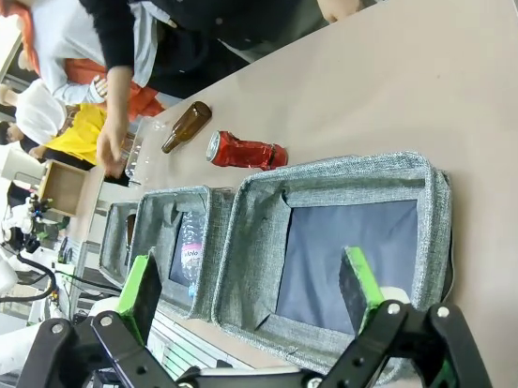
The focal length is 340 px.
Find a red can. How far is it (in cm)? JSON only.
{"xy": [227, 151], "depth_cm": 50.7}
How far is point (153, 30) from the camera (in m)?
1.173
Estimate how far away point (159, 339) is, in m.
0.944
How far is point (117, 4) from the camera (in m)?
0.752
